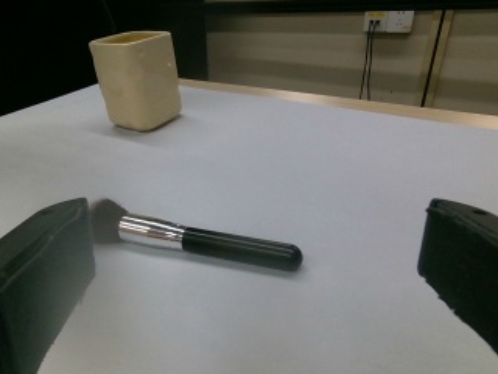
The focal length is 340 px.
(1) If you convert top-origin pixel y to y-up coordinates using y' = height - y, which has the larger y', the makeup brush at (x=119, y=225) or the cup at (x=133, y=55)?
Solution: The cup
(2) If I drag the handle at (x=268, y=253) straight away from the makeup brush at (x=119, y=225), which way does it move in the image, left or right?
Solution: Right
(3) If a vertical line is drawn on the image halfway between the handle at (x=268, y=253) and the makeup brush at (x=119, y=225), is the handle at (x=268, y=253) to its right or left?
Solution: Right
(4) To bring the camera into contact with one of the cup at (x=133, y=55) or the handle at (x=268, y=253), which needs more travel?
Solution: The cup
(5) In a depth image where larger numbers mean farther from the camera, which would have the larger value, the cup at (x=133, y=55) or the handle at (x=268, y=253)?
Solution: The cup
